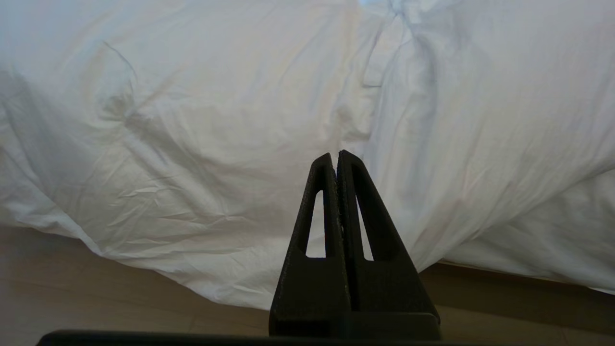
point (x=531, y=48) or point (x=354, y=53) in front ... point (x=531, y=48)
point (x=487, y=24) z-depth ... 15 inches
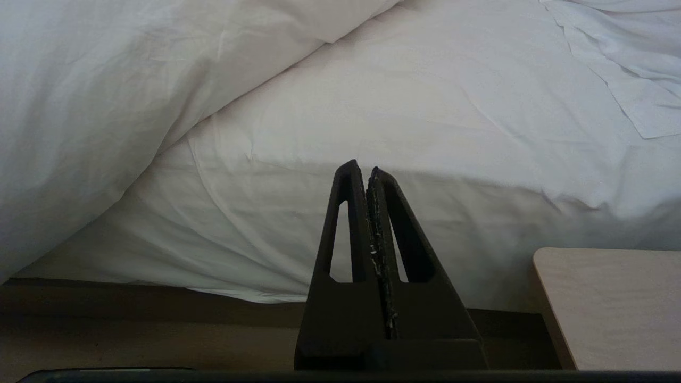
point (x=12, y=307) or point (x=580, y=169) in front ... point (x=580, y=169)
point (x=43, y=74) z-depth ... 13 inches
